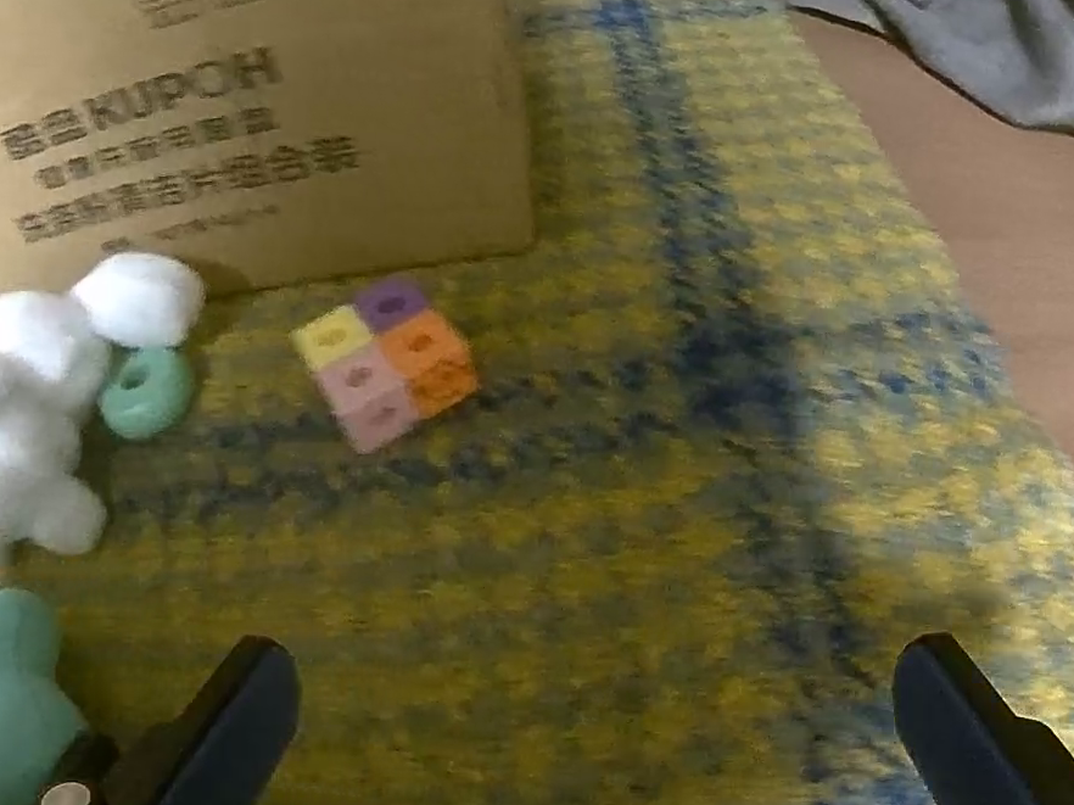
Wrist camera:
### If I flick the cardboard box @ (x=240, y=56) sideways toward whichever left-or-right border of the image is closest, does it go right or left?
left

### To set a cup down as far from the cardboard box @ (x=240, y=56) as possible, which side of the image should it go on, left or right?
right

